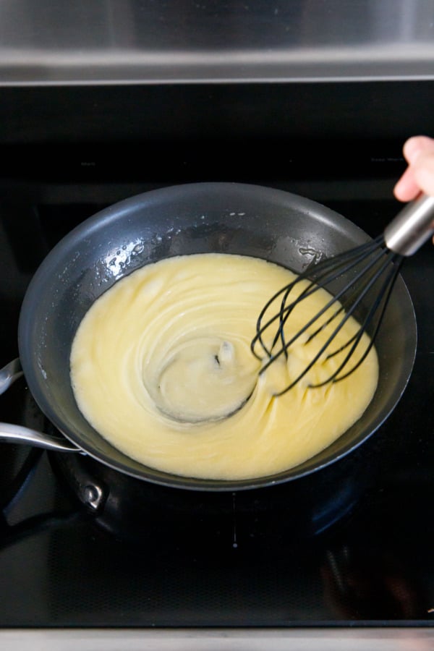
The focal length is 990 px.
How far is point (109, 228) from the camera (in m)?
0.710
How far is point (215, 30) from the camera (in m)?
0.726
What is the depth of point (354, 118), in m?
0.766
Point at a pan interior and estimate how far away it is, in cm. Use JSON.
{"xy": [189, 235], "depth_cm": 73.5}
